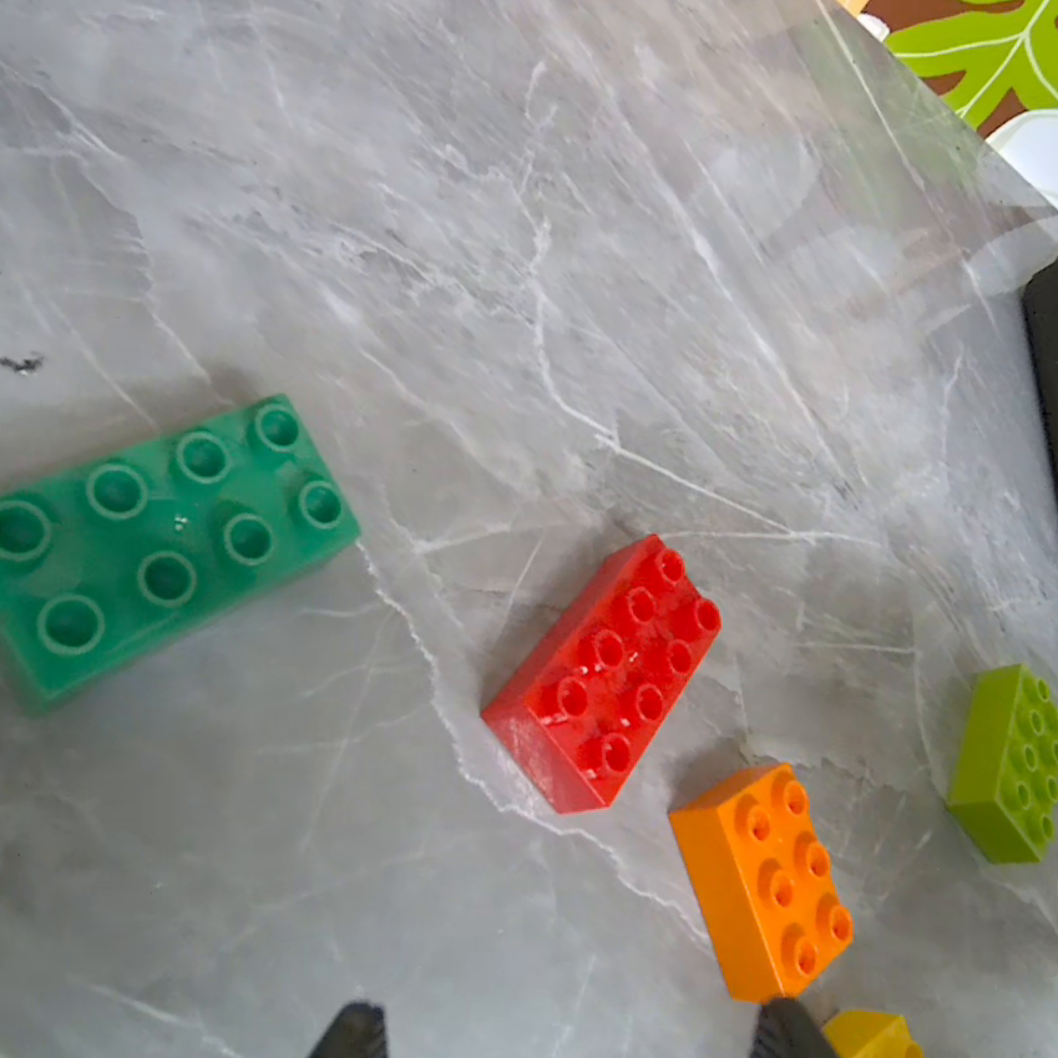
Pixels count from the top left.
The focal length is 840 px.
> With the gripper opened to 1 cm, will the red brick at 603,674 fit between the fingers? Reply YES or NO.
NO
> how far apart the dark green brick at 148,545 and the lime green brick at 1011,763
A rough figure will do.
29 cm
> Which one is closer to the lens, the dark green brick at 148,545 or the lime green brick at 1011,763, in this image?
The dark green brick
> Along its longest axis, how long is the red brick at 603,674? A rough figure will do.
7 cm
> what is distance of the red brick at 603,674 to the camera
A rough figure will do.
20 cm
